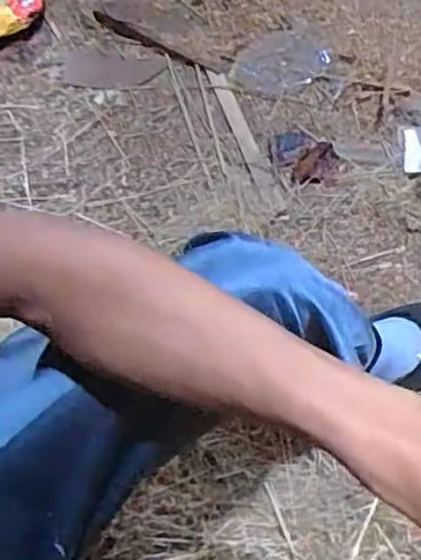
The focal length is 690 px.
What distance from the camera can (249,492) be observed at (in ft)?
2.626

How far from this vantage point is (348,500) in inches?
30.26

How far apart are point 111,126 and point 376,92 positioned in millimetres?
389

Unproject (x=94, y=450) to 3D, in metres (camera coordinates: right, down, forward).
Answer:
(-0.069, 0.104, 0.447)

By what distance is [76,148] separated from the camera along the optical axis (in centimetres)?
100.9

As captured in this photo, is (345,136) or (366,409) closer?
(366,409)

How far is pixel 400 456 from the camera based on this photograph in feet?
0.955

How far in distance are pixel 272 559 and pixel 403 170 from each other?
52.3 centimetres

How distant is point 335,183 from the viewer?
933 mm

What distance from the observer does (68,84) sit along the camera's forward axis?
1.036 metres

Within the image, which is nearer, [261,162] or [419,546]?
[419,546]

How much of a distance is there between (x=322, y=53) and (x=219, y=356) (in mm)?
750

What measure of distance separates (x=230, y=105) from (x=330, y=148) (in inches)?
6.65

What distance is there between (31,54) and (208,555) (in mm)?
735

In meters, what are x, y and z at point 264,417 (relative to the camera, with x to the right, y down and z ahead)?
(0.026, 0.064, 0.328)

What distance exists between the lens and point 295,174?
94.4 cm

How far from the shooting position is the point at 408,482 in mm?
288

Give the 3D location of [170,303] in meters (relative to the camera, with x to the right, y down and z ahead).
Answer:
(-0.019, 0.011, 0.354)

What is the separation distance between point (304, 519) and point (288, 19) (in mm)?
702

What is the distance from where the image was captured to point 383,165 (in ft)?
3.081

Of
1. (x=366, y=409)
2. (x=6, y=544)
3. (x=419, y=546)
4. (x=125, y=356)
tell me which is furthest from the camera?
(x=419, y=546)

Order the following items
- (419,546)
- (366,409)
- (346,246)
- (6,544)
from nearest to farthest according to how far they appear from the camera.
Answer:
(366,409) < (6,544) < (419,546) < (346,246)

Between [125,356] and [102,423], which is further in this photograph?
[102,423]
